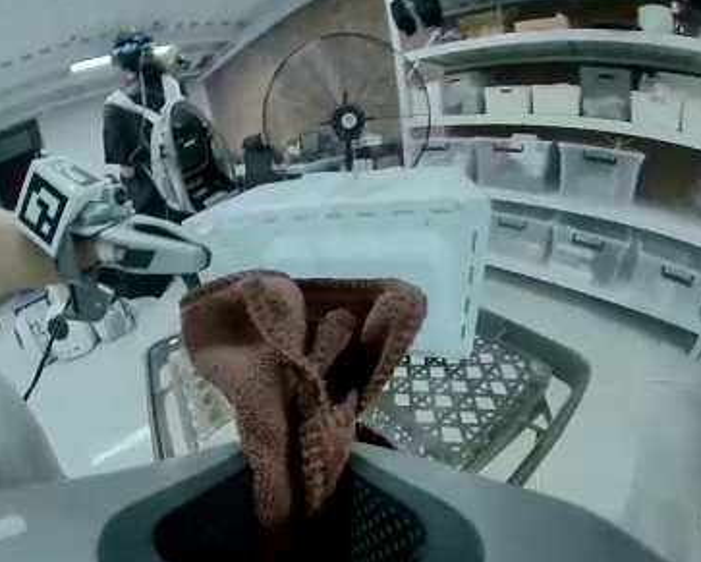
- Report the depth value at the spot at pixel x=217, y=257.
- about 441 millimeters
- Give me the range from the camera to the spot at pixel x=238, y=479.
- about 71 millimeters
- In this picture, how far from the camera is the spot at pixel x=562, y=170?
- about 1344 millimeters
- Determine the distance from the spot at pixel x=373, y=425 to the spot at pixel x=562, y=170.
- about 1640 millimeters
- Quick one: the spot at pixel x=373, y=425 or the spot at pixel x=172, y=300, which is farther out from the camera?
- the spot at pixel x=172, y=300
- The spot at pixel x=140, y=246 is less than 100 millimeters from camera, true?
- no
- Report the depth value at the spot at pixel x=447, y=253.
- about 355 millimeters
